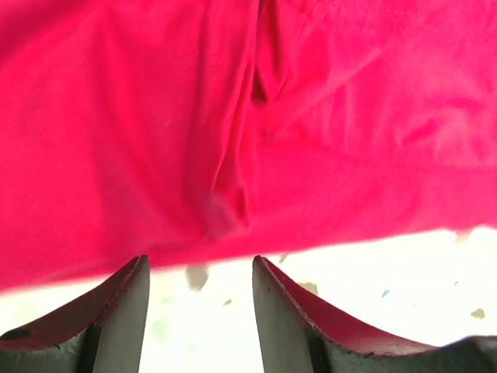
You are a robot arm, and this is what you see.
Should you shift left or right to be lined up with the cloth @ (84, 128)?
Left

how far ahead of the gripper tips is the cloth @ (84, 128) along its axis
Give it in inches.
1.9 in

